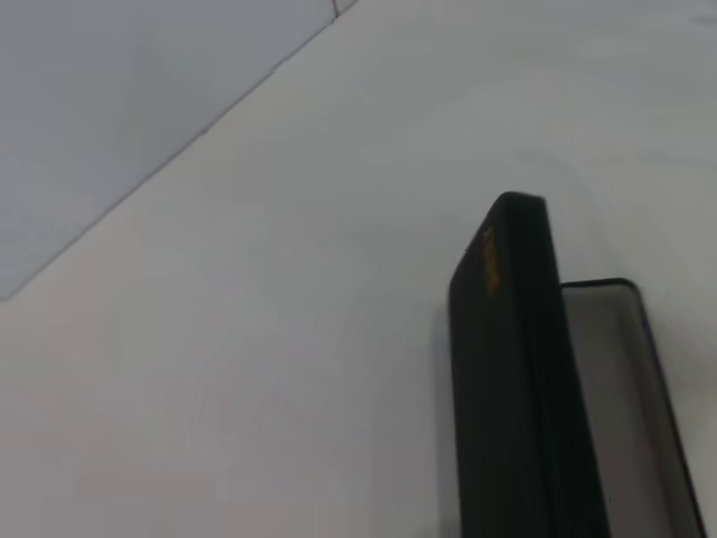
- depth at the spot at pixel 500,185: 37.1 cm
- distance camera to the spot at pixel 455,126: 40.9 cm
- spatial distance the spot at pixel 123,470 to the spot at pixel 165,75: 22.8 cm
